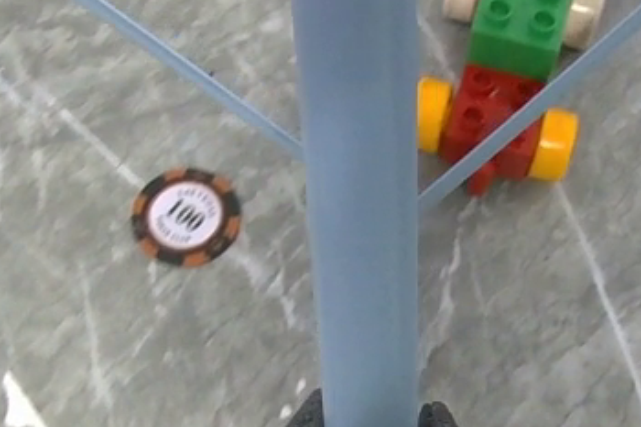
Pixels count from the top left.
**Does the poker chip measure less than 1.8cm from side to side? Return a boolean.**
False

